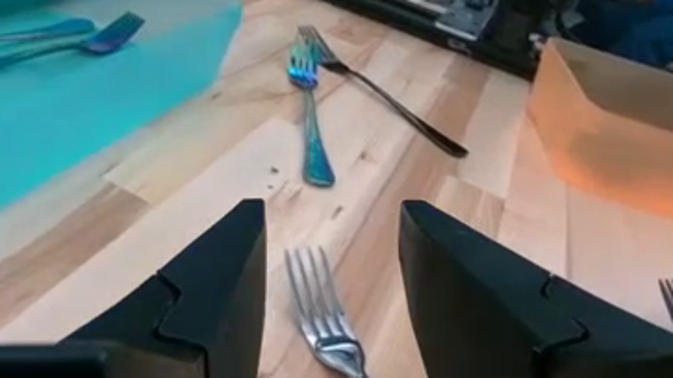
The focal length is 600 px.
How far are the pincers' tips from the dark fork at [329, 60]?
About 43.9 centimeters straight-line.
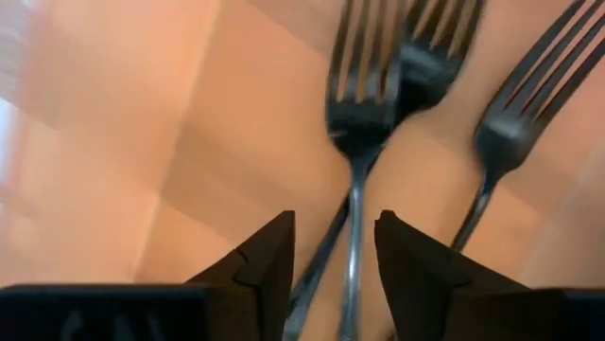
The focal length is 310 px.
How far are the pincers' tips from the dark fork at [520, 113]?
About 8.9 centimeters straight-line.
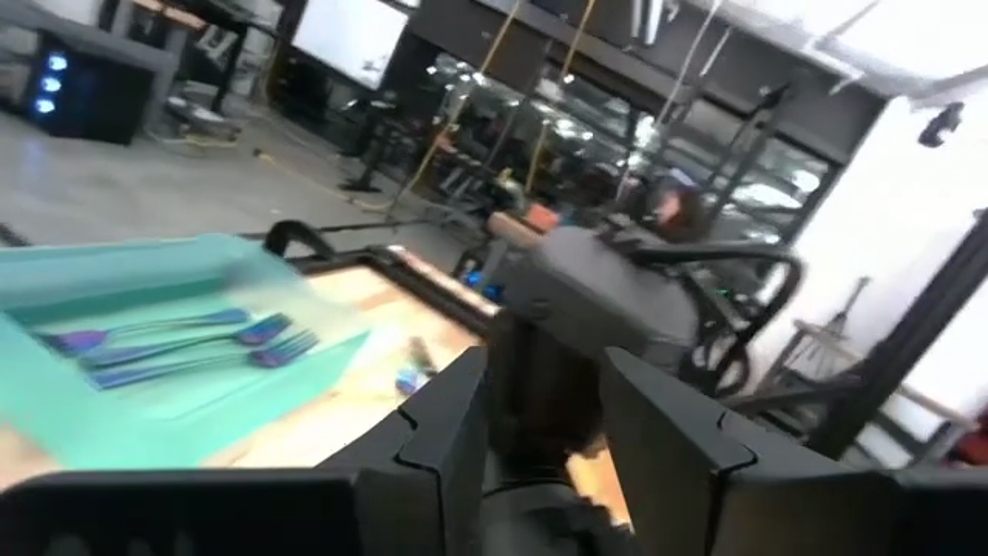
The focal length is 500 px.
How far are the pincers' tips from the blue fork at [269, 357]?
About 42.0 centimeters straight-line.
